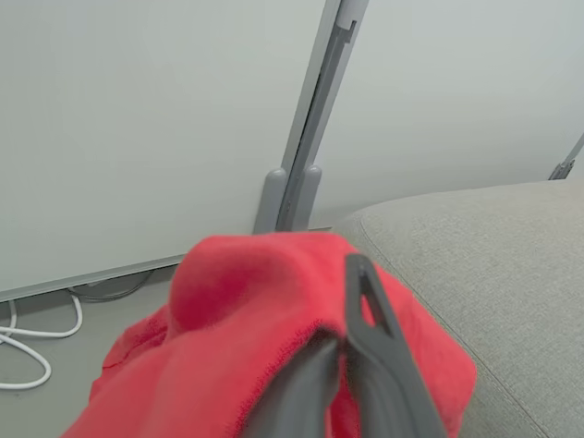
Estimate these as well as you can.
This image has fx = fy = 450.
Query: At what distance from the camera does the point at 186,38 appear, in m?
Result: 0.590 meters
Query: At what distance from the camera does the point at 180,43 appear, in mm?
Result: 591 millimeters
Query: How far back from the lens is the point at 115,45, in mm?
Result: 556 millimeters
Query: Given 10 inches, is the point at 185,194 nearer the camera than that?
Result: no
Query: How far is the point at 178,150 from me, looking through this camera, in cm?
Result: 68.3 centimeters
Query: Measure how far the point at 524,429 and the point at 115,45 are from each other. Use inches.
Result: 23.2 inches
